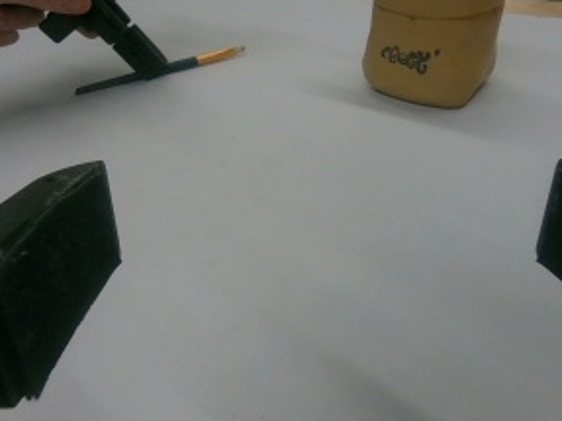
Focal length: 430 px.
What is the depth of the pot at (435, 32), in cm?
25.5
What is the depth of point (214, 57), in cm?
37.9
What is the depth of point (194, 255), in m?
0.204
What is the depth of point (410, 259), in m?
0.181
